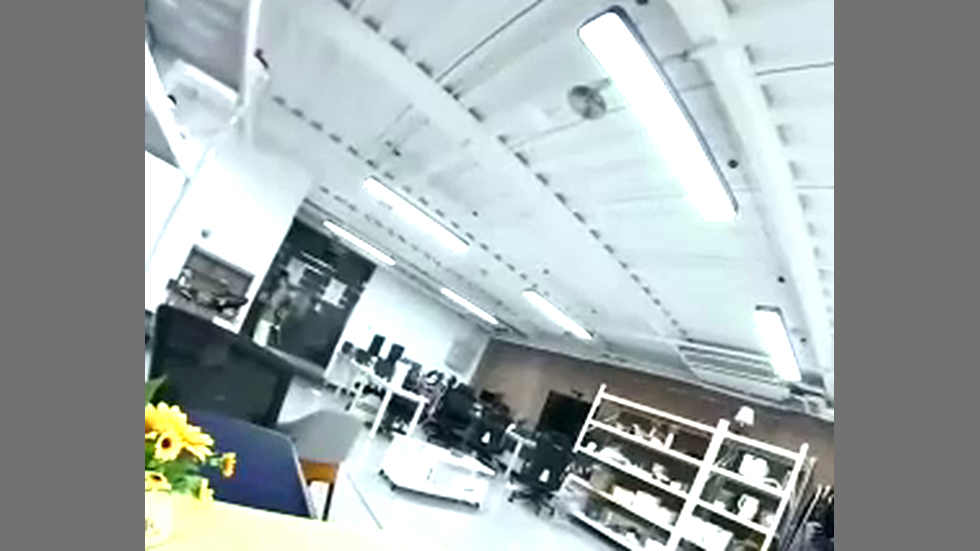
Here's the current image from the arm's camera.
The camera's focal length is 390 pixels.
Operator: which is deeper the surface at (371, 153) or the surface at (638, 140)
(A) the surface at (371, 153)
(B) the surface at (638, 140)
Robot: A
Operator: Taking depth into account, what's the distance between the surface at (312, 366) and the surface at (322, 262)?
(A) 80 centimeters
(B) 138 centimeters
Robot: B
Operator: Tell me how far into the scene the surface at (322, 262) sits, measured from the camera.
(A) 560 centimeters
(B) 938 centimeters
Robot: A
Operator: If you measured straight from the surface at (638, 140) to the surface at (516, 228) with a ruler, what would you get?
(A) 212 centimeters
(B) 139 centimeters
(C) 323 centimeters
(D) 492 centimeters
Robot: A
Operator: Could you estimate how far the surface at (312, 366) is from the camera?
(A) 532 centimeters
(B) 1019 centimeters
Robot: A
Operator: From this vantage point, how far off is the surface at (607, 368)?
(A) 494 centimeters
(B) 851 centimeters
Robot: A
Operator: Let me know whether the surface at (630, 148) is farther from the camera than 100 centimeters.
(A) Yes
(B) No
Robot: A
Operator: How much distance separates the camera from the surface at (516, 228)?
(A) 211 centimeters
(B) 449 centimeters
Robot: B
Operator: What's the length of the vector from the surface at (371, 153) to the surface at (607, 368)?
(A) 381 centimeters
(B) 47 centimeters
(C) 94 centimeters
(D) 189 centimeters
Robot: A
